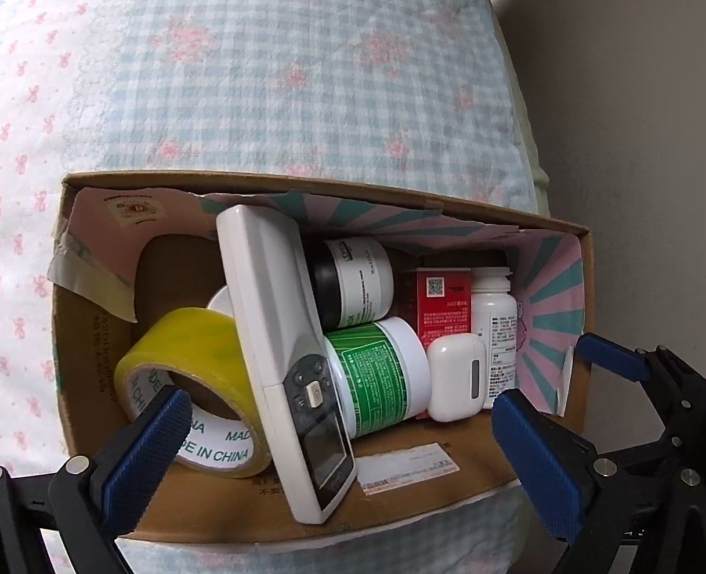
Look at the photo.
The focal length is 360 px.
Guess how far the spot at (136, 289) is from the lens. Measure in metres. Approx. 0.199 metres.
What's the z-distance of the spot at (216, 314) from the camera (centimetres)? Approx. 17.4 centimetres.
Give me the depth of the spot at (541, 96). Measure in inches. Approx. 19.0 inches.
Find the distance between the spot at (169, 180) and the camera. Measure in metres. Approx. 0.133 metres.
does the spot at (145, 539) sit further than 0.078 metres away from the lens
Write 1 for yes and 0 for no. 1
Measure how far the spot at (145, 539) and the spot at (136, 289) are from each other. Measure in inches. Approx. 5.9 inches.
